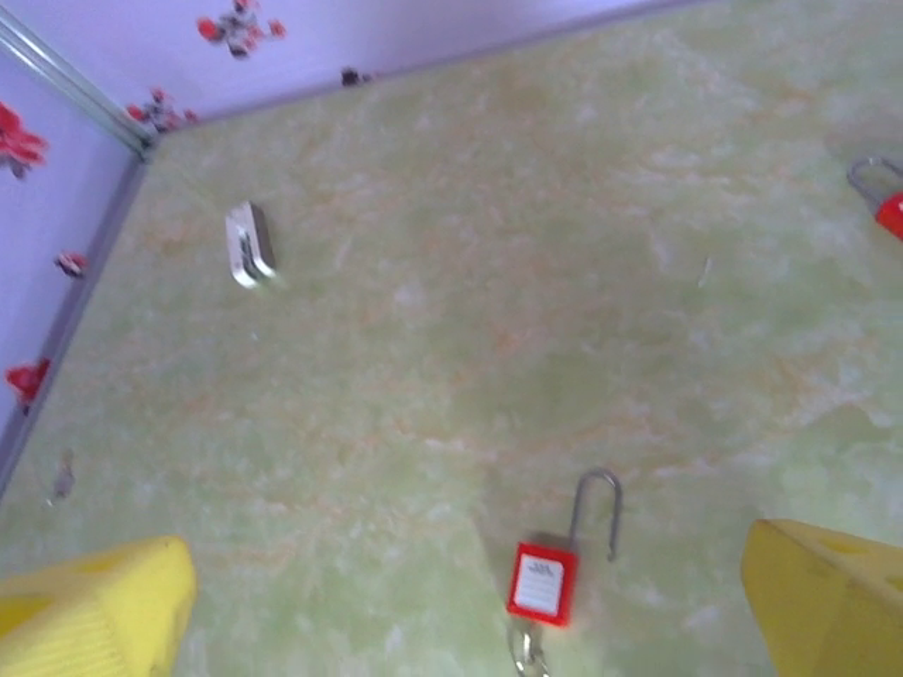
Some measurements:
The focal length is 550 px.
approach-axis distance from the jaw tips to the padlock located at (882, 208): 31.2 centimetres
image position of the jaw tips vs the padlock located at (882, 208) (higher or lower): lower
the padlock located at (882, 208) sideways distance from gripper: 29.4 centimetres to the right
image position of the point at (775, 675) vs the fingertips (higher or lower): lower
